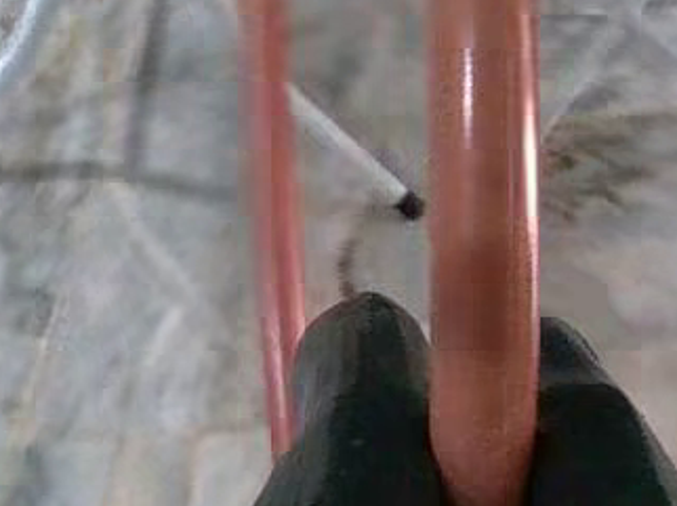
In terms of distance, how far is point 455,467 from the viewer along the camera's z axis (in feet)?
0.206

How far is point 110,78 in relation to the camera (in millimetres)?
968

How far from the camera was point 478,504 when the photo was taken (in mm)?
62

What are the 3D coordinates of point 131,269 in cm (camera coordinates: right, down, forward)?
(-20.7, 1.8, 86.2)

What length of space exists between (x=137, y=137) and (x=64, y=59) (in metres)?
0.132

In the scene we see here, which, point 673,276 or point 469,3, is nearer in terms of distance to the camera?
point 469,3

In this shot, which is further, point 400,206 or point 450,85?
point 400,206

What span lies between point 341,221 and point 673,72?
0.486 metres

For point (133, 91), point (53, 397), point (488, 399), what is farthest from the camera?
point (133, 91)

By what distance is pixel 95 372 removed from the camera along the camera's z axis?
80.7 cm

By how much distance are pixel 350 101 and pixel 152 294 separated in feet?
1.055

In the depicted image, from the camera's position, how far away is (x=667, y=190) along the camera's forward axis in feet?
3.199

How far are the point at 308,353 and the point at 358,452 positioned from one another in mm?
25

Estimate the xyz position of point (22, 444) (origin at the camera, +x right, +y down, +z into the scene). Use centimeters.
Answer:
(-28.4, 17.3, 76.7)

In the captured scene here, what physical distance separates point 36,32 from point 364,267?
37.7cm

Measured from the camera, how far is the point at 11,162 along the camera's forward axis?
2.968 ft

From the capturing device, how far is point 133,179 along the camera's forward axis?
35.84 inches

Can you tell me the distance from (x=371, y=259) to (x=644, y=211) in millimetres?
323

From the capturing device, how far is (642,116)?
1027 mm

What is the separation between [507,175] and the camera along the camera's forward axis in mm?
63

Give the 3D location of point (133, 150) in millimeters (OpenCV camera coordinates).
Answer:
(-218, -108, 927)

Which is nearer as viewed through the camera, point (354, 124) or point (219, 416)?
point (219, 416)

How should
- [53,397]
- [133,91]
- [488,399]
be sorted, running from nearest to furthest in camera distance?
1. [488,399]
2. [53,397]
3. [133,91]
